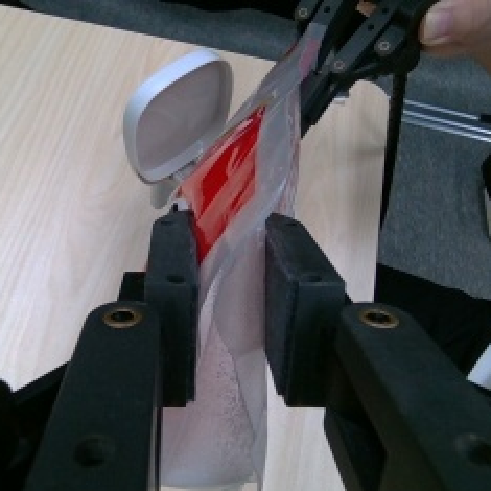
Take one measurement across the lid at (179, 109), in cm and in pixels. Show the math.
Actual size ≈ 7.6 cm
Opposite edges: (132, 163), (222, 61)
Apparent size = √((222 - 132)² + (163 - 61)²) = 136 px
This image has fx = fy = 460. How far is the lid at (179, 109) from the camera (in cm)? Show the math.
Depth = focal length × actual size / apparent size = 460 × 7.6 / 136 = 25.7 cm
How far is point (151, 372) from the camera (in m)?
0.065
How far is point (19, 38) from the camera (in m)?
0.489
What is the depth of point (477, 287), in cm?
104.8
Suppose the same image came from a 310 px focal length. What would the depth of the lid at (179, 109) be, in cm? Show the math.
Depth = focal length × actual size / apparent size = 310 × 7.6 / 136 = 17.3 cm
